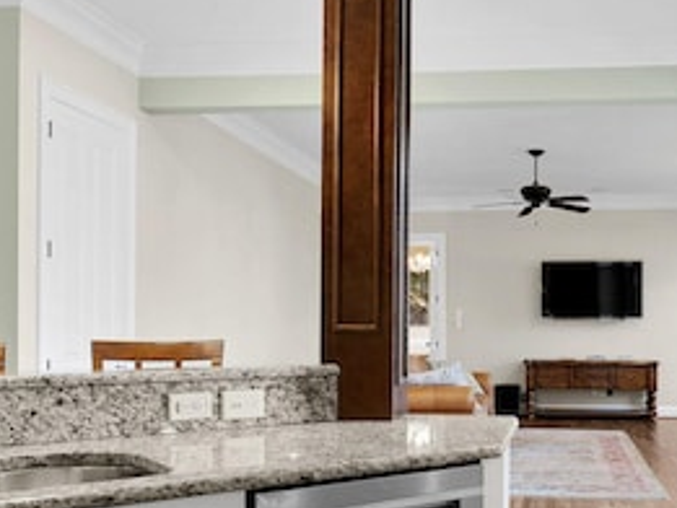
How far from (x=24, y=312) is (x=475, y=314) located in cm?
675

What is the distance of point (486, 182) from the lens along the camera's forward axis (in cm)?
906

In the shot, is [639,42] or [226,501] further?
[639,42]

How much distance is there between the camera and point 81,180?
15.8 feet

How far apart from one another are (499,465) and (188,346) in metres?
1.81

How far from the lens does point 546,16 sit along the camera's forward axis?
174 inches

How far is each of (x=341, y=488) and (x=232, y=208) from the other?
5417mm

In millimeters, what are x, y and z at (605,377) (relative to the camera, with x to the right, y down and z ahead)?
(3233, 1479, 9322)

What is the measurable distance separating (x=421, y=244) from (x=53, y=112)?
6263mm

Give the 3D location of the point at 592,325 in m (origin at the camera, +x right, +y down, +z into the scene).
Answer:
(3.20, 0.89, 9.77)

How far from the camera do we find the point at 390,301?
2.35 metres

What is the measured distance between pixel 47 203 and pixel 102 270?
570mm

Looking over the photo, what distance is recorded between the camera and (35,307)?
4.38 metres

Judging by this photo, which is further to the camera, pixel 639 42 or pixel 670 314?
pixel 670 314

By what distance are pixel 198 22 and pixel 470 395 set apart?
268 centimetres

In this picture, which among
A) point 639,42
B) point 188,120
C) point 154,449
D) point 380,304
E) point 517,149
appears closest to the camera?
point 154,449

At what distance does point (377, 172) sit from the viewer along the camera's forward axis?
2409 mm

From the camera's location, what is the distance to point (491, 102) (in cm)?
493

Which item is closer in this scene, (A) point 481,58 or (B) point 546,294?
(A) point 481,58

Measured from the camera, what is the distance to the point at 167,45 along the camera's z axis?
17.5 ft

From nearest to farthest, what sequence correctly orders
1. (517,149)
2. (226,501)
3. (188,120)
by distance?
(226,501) < (188,120) < (517,149)

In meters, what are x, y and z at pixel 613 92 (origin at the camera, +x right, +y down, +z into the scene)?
(1.62, -0.95, 4.69)

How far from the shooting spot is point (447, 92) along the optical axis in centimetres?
496
